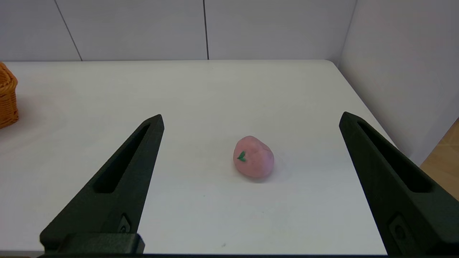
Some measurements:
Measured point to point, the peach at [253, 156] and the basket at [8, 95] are 0.49 m apart.
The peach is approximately 0.07 m in width.
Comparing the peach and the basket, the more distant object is the basket.
